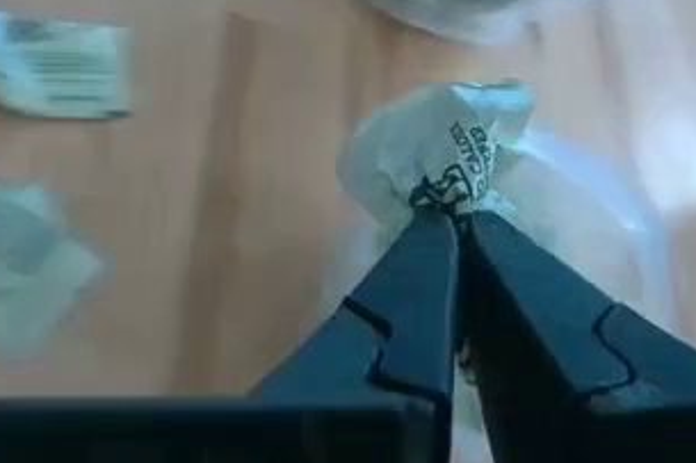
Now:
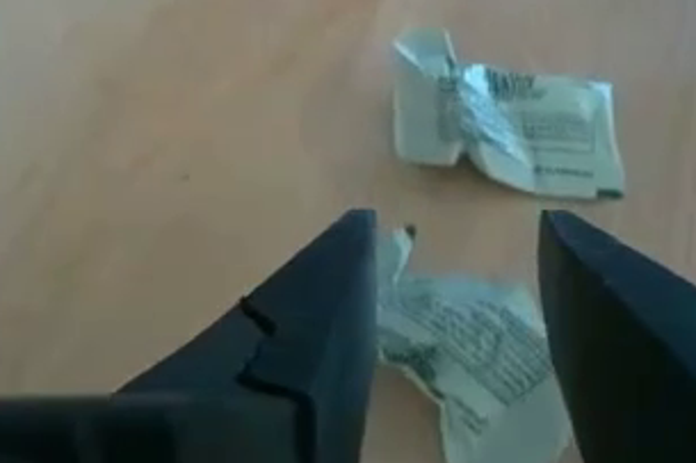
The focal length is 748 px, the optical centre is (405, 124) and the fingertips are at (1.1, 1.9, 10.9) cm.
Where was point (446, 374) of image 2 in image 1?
out of view
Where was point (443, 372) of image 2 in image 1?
out of view
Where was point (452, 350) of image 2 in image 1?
out of view
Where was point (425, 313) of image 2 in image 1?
out of view
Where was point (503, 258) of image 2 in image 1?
[22, 167]
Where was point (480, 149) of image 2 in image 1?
out of view
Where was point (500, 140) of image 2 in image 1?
[12, 75]
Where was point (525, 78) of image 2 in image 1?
[34, 24]
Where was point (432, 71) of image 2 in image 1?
out of view
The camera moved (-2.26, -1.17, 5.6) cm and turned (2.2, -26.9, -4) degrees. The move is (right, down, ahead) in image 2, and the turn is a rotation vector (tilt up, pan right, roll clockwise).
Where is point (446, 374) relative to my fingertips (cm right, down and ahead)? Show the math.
Match in image 1: out of view, so can't triangulate
Estimated depth: about 12.4 cm
Right of the camera = (x - centre x) * depth / focal length = (446 - 405) * 12.4 / 748 = 0.7 cm
Down from the camera = (y - centre y) * depth / focal length = (374 - 124) * 12.4 / 748 = 4.1 cm
From the fingertips = (right, down, depth) - fingertips = (0.7, 4.1, 12.4) - (1.1, 1.9, 10.9) = (-0.4, 2.2, 1.5) cm
Would the fingertips close on that exact spot? no
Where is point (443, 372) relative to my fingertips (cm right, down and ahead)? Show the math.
Match in image 1: out of view, so can't triangulate
Estimated depth: about 12.5 cm
Right of the camera = (x - centre x) * depth / focal length = (443 - 405) * 12.5 / 748 = 0.6 cm
Down from the camera = (y - centre y) * depth / focal length = (372 - 124) * 12.5 / 748 = 4.1 cm
From the fingertips = (right, down, depth) - fingertips = (0.6, 4.1, 12.5) - (1.1, 1.9, 10.9) = (-0.5, 2.2, 1.6) cm
Would the fingertips close on that exact spot? no
